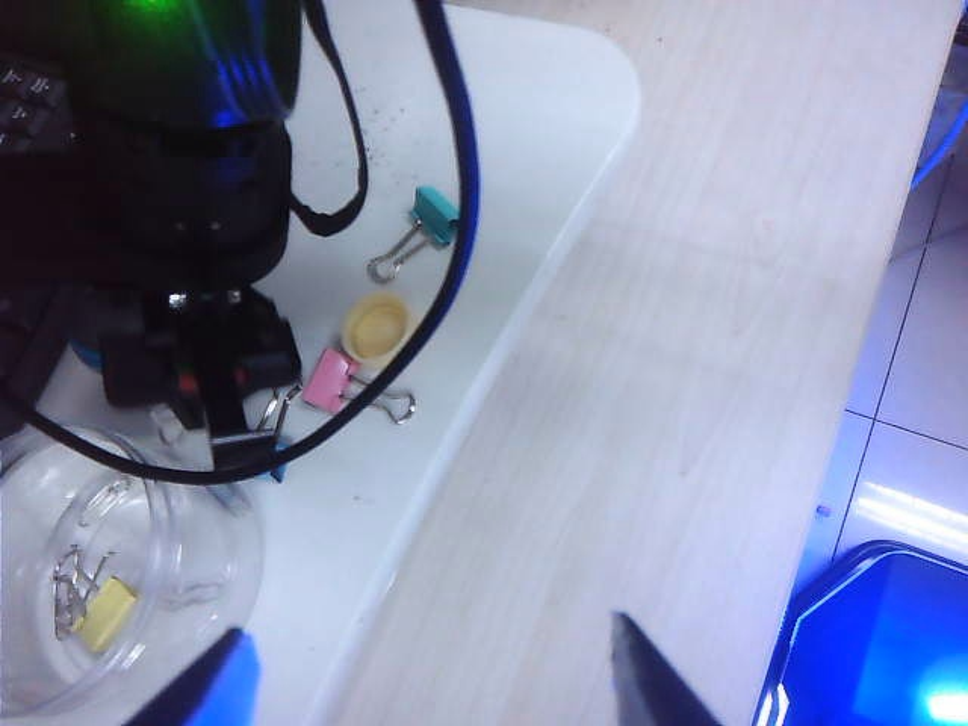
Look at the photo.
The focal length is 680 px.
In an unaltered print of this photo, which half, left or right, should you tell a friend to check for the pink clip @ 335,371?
Left
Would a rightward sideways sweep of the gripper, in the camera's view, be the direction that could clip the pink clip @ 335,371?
No
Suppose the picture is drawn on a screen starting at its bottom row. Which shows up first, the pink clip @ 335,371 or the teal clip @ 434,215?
The pink clip
